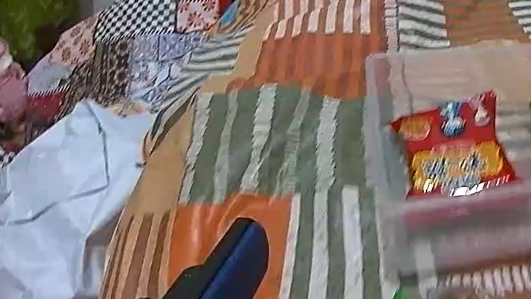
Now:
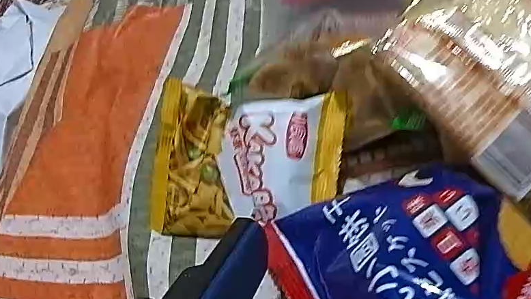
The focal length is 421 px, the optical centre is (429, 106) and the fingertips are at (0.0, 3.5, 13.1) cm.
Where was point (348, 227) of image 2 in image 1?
out of view
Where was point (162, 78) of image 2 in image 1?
[286, 293]
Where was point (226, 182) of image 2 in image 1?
out of view
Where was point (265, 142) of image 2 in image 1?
out of view
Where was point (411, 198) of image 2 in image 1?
out of view
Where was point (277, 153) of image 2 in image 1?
out of view
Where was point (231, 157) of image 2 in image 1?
out of view
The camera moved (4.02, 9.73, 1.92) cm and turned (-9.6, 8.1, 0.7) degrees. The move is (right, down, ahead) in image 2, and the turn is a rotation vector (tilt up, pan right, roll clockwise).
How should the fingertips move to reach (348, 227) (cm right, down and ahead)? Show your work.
Match in image 1: out of view, so can't triangulate
Estimated depth ≈ 12.2 cm
Right of the camera ≈ -2.4 cm
Down from the camera ≈ 3.7 cm
From the fingertips = (right, down, depth) − fingertips = (-2.4, 3.7, 12.2) − (0.0, 3.5, 13.1) = (-2.4, 0.2, -0.9) cm
Is that point where the fingertips would close? maybe
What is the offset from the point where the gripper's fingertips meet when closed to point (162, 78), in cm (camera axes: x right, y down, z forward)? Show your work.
Match in image 1: (286, 293)
Lens distortion: too large to triangulate
Estimated depth ≈ 22.1 cm
Right of the camera ≈ -16.4 cm
Down from the camera ≈ -1.7 cm
From the fingertips = (right, down, depth) − fingertips = (-16.4, -1.7, 22.1) − (0.0, 3.5, 13.1) = (-16.4, -5.2, 9.0) cm
Is that point where the fingertips would close? no
